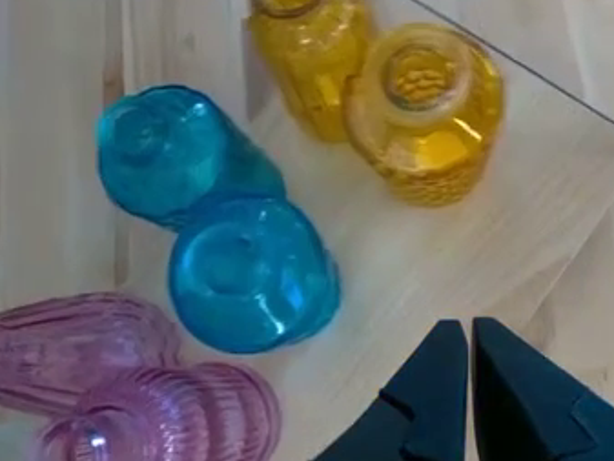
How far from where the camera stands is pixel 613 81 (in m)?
0.354

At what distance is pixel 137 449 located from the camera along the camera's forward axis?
0.233 meters

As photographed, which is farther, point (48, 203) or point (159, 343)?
point (48, 203)

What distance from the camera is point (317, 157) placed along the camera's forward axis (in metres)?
0.347

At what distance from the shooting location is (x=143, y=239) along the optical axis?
416 mm

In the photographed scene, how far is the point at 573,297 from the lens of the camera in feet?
1.092

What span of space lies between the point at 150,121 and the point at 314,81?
7.3cm

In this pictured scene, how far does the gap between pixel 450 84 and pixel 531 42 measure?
0.180 meters

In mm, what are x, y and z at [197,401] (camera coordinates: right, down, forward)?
(-44, 71, 253)

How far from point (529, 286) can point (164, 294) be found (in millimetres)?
204

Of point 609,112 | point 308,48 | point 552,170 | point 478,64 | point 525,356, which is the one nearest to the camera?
point 525,356

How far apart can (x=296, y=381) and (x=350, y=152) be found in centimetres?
13.2

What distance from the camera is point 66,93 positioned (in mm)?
458

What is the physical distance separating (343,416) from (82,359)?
0.128 m

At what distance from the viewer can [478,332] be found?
0.093 meters

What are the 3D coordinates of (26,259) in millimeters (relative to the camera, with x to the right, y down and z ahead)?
(-186, 20, 436)

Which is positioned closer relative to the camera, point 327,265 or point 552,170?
point 327,265

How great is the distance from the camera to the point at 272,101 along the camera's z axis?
0.363 meters

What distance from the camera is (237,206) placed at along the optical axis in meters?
0.258

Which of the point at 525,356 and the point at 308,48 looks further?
the point at 308,48

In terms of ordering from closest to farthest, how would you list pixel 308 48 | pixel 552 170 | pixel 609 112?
pixel 308 48 < pixel 552 170 < pixel 609 112

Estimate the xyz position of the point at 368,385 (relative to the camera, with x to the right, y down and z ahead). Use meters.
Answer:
(0.034, 0.082, 0.311)

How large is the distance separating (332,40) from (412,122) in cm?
5.5
